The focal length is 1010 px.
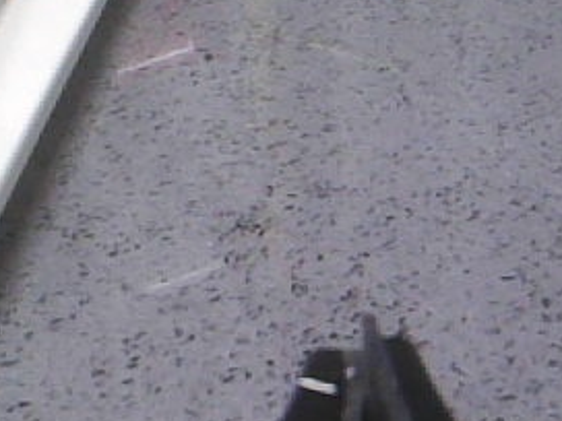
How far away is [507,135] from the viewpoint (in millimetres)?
265

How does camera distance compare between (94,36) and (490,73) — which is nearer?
(490,73)

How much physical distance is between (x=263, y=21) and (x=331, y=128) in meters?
0.07

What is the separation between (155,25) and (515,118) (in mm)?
126

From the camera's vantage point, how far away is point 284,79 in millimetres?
299

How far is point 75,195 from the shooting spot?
0.844 feet

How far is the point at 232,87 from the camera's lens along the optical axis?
0.972ft

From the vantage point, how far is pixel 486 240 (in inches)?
9.07

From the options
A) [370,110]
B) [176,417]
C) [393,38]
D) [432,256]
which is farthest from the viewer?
[393,38]

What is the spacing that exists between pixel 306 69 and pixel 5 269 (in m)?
0.11

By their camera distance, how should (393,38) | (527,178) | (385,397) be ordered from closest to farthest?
1. (385,397)
2. (527,178)
3. (393,38)

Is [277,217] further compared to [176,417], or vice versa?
[277,217]

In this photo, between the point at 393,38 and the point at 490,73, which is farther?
the point at 393,38

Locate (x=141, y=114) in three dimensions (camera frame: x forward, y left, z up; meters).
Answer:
(0.288, 0.039, 0.027)

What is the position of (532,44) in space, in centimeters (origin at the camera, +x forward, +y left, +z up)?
(30.5, -7.7, 5.1)

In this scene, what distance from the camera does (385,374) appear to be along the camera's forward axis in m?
0.10

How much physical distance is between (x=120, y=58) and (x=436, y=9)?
0.10m

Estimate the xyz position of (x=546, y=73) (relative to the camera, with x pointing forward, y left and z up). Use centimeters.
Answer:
(29.1, -7.7, 4.0)

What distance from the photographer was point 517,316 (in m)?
0.21

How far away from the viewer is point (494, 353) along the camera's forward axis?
0.663 feet

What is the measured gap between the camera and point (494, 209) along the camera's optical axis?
239mm

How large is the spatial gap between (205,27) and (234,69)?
0.101ft

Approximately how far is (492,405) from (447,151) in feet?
0.28
